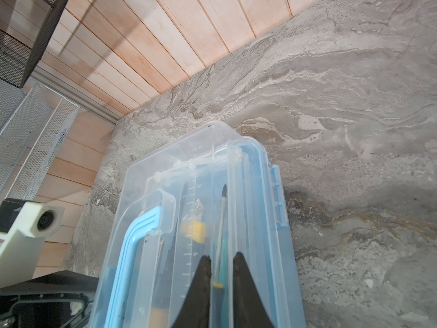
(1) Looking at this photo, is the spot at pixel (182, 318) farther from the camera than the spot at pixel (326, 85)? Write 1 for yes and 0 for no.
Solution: 0
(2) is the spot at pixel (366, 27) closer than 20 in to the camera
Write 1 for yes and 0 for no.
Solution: 1
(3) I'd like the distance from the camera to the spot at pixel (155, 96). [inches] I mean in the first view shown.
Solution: 22.8 in
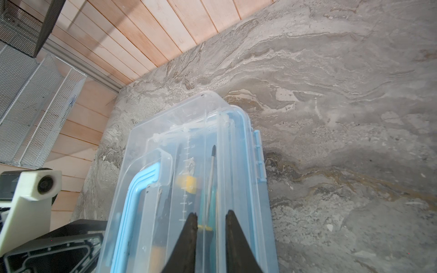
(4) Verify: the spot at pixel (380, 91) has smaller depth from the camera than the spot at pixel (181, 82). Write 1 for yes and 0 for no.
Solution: 1
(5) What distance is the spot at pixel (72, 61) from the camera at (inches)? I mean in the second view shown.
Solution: 23.6 in
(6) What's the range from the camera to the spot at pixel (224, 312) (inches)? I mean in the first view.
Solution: 3.3 in
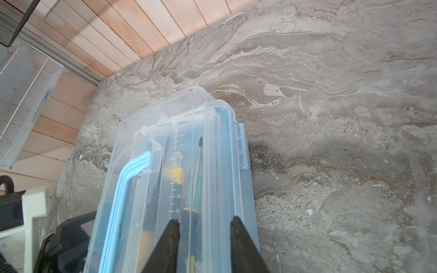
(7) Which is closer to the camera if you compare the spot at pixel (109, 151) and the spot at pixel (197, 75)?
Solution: the spot at pixel (197, 75)
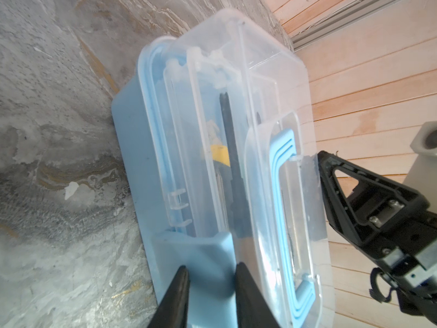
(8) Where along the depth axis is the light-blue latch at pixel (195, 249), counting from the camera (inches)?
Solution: 3.4 in
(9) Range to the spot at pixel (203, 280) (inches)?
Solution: 3.4 in
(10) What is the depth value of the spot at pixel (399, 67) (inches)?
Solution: 20.7 in
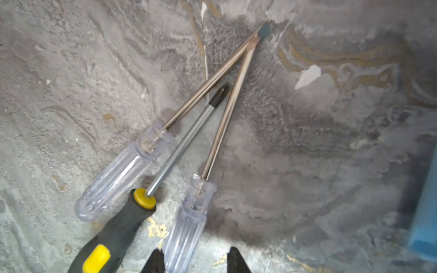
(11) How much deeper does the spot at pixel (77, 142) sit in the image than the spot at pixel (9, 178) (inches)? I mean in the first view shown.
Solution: 6.4 in
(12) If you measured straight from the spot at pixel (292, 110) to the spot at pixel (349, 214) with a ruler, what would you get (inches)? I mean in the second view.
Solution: 5.0 in
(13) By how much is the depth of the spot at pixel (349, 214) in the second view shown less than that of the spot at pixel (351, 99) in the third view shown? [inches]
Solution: 3.0 in
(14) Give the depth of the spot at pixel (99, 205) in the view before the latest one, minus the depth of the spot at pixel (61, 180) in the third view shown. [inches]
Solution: -15.3 in
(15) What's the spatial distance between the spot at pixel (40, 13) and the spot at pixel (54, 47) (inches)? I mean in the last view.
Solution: 0.9 in
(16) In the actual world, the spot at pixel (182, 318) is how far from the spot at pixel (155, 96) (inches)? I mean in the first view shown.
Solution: 23.9 in
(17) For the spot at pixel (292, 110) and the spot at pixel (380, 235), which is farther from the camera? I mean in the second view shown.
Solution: the spot at pixel (292, 110)
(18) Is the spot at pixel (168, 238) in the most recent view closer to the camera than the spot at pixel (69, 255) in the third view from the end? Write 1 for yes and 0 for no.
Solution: 1
